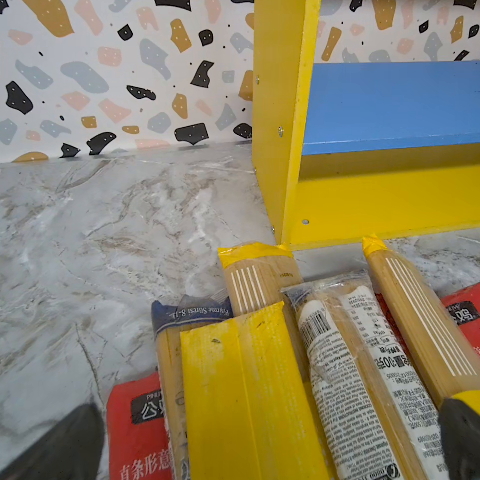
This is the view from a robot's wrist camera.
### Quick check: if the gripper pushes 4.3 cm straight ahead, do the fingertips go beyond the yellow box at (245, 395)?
No

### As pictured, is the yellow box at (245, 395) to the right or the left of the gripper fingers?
Left

